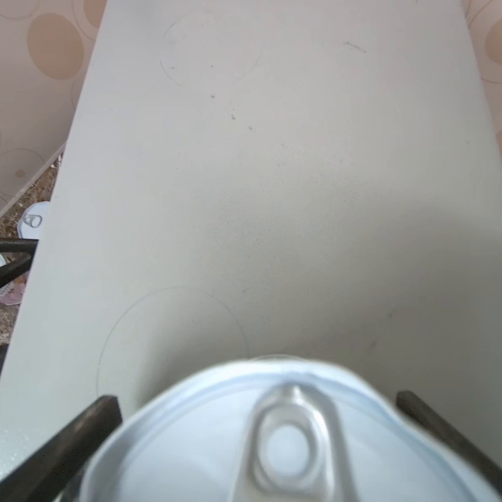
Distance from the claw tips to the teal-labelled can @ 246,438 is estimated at 0.8cm.
